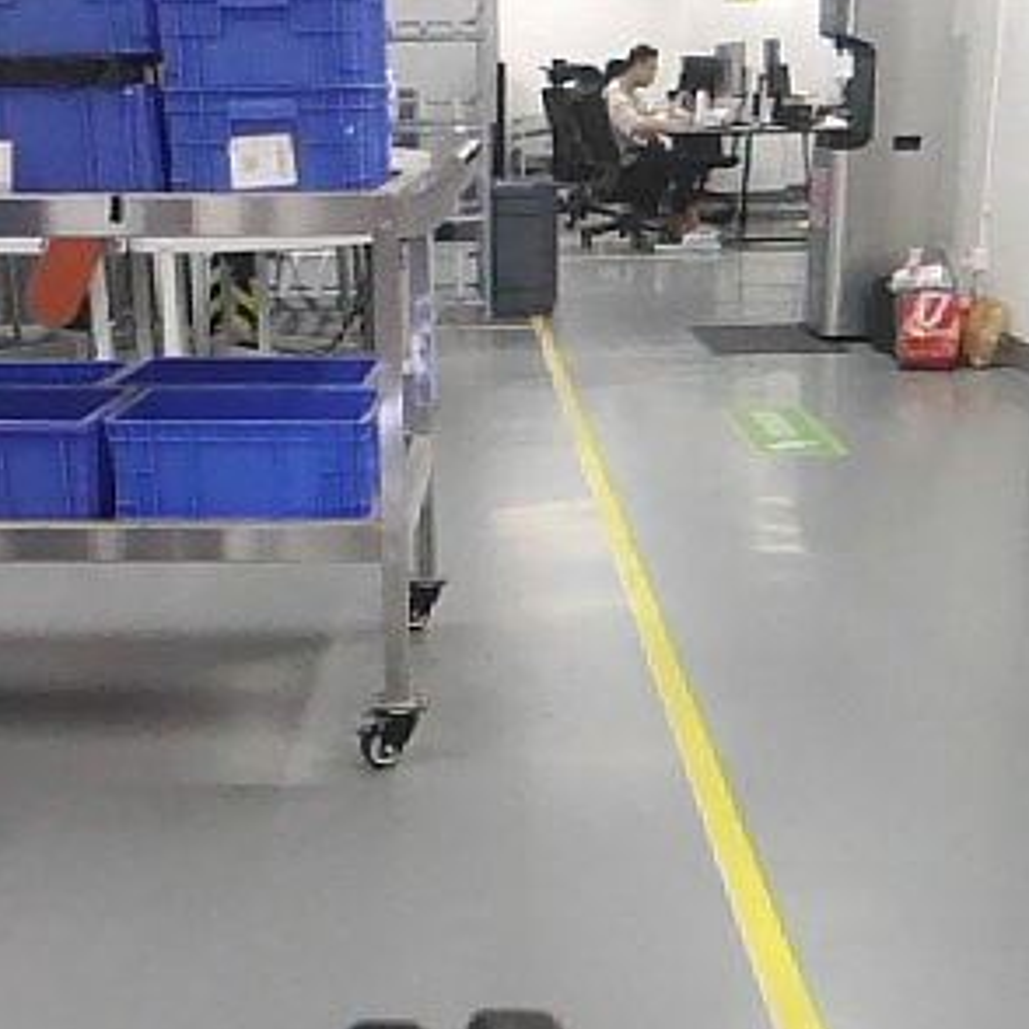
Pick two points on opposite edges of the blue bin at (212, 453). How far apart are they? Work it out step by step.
Actual span ≈ 40.8 cm
Endpoints: (113, 453), (379, 453)
Span in the image = 379 - 113 = 266 px
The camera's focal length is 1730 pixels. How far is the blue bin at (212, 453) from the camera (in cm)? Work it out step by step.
Depth = focal length · actual span / span in the image = 1730 · 40.8 / 266 = 265.4 cm
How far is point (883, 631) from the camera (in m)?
3.324
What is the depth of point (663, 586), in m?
3.611
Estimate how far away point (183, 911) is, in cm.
223.6
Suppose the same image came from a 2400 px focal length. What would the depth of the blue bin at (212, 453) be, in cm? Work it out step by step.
Depth = focal length · actual span / span in the image = 2400 · 40.8 / 266 = 368.1 cm
